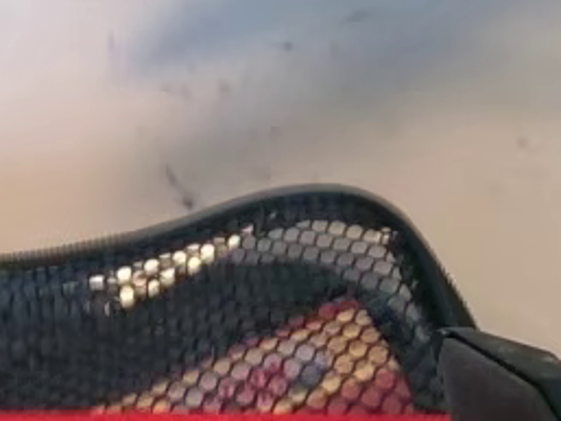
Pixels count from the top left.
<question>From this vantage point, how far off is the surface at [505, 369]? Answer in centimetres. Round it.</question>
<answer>11</answer>
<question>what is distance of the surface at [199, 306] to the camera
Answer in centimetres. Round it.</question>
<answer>20</answer>
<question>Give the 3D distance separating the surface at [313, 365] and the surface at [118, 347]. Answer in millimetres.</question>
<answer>44</answer>
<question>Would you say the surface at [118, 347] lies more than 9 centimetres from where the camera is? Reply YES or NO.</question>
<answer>YES</answer>
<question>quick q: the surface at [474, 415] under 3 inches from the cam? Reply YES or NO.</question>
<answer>NO</answer>
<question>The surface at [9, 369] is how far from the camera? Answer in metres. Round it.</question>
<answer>0.18</answer>
